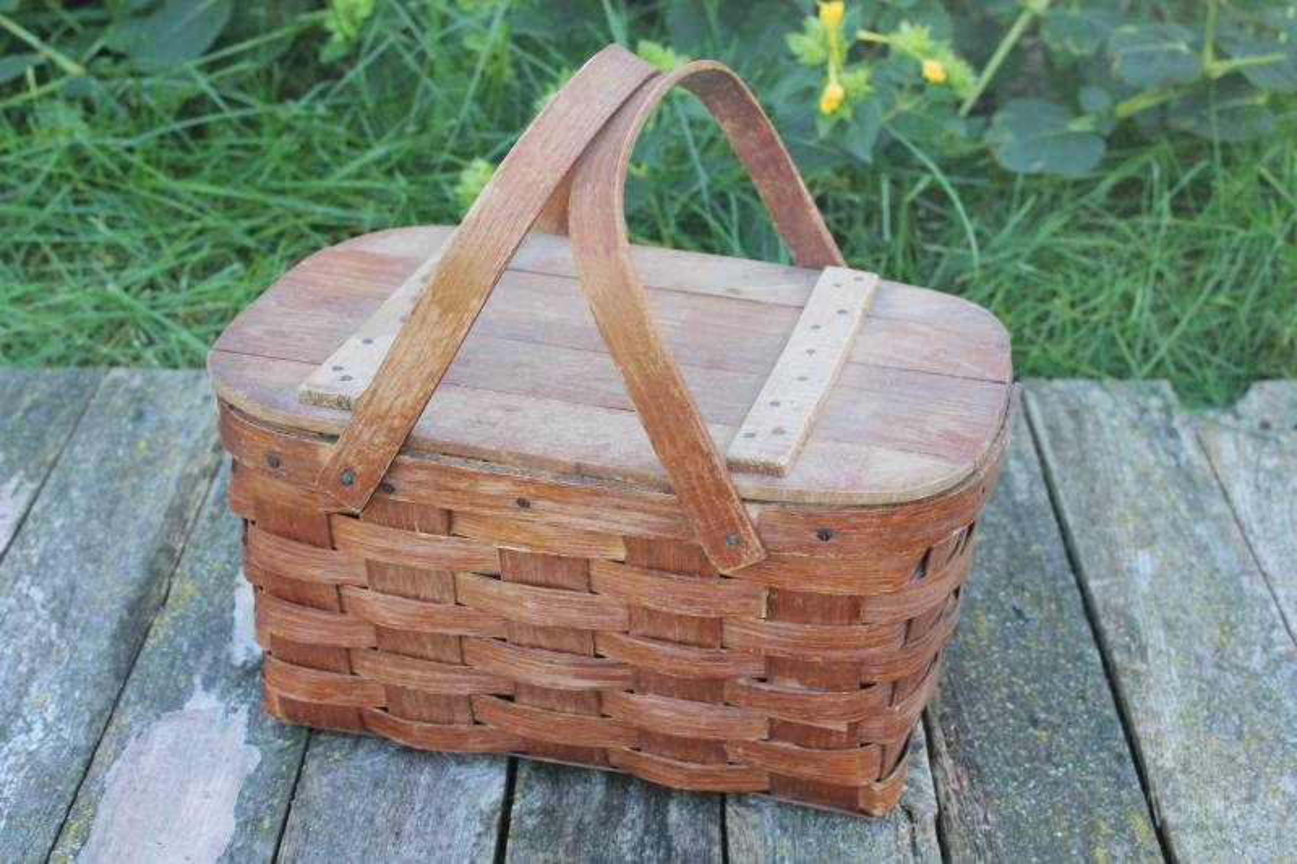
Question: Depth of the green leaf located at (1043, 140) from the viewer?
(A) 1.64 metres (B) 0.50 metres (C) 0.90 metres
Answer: A

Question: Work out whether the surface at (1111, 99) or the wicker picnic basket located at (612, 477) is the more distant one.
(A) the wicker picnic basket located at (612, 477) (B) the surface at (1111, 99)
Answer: B

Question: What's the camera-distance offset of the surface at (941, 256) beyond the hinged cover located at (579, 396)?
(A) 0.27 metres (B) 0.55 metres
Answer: B

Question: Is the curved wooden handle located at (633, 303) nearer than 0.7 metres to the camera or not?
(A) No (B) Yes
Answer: A

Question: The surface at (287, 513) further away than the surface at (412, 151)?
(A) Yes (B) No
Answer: B

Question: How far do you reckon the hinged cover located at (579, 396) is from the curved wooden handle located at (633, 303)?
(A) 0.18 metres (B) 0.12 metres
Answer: B

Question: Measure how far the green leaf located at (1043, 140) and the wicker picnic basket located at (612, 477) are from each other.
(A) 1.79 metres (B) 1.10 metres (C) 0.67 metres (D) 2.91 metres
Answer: C

